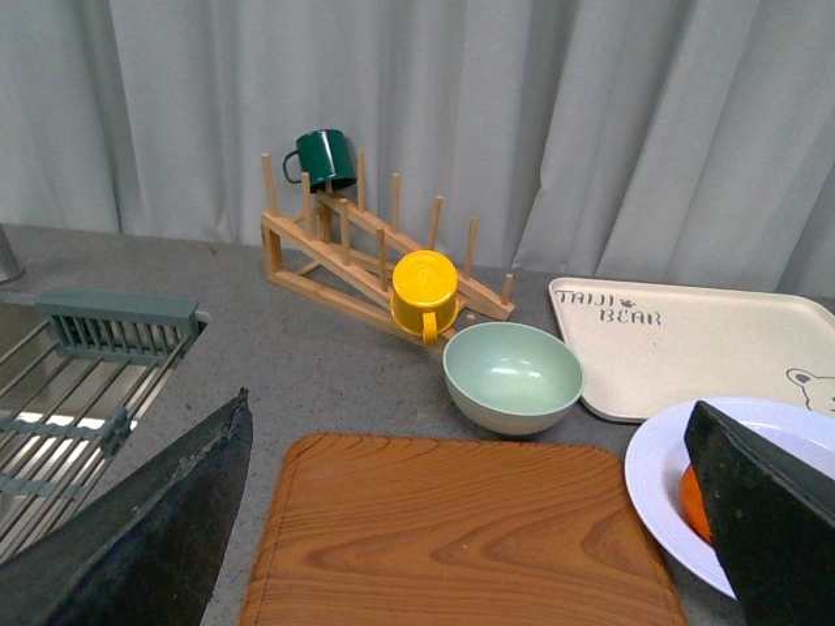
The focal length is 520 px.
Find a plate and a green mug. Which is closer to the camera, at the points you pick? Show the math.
Plate: at (659, 484), depth ≈ 43.2 cm
Green mug: at (322, 157), depth ≈ 69.1 cm
Depths: 43.2 < 69.1
Closer to the camera: plate
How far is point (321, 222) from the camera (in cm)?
75.4
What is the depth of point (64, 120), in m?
0.72
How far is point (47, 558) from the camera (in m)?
0.06
